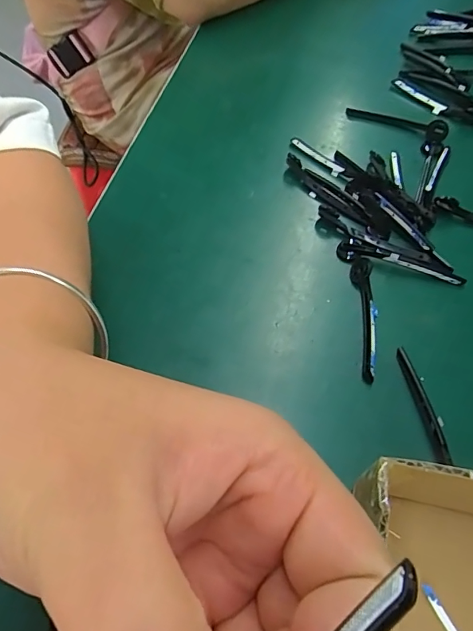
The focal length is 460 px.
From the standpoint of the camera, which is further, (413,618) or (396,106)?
(396,106)

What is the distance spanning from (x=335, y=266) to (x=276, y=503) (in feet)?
0.645

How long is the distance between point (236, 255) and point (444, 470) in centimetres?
16.9

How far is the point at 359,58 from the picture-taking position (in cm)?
38.2

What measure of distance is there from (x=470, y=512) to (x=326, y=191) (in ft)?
0.656

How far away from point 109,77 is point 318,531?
688 mm

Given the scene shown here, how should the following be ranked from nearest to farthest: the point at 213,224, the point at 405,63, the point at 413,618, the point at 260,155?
1. the point at 413,618
2. the point at 213,224
3. the point at 260,155
4. the point at 405,63

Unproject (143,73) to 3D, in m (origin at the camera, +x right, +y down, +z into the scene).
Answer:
(-0.132, -0.342, 0.647)

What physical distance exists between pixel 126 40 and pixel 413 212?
0.528m

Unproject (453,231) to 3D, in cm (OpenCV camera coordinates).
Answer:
(13.7, -5.3, 29.0)

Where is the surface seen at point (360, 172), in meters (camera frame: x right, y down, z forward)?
(0.083, -0.096, 0.308)

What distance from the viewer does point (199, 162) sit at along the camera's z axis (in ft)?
1.079

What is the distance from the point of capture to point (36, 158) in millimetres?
238

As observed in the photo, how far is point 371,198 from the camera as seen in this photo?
28.9 centimetres

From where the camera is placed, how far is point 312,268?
0.276 m

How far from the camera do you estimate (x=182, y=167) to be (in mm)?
325

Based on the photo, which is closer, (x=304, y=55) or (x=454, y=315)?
(x=454, y=315)

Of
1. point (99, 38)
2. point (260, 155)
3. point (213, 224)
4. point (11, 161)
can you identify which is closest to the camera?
point (11, 161)

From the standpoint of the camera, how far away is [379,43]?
0.389m

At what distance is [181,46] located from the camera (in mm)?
657

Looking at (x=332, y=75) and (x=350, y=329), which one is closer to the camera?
(x=350, y=329)

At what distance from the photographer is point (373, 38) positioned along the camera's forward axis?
0.394 meters

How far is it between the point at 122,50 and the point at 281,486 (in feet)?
2.236
